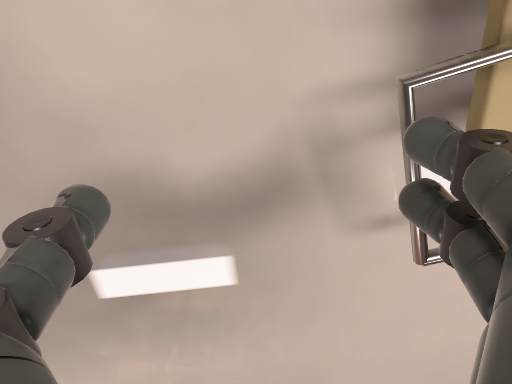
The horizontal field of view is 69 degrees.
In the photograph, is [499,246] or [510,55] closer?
[499,246]

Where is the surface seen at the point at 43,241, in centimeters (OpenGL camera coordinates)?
(-5.6, -1.3, -9.7)

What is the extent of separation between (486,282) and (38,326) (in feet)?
0.35

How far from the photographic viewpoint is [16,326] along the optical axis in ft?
0.26

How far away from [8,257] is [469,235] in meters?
0.12

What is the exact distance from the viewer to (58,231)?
0.328 ft

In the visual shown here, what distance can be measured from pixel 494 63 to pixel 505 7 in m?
0.02

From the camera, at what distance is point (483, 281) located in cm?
9.0

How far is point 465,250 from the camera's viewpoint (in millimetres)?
100

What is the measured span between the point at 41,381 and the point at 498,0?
6.77 inches

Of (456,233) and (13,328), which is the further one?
(456,233)

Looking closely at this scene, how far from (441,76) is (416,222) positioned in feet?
0.17

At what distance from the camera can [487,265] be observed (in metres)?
0.09

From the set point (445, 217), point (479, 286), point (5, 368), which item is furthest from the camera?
point (445, 217)

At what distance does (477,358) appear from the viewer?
2.99 inches

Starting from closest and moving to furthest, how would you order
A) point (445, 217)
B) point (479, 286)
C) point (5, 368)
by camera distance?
point (5, 368), point (479, 286), point (445, 217)

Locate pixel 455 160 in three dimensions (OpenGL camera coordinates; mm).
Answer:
(55, 9, -102)

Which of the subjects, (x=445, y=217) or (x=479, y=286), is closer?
(x=479, y=286)

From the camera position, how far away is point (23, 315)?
82 mm

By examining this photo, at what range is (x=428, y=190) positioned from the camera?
0.402 ft

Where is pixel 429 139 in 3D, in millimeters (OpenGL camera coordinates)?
(51, 15, -110)

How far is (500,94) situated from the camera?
14.3 cm
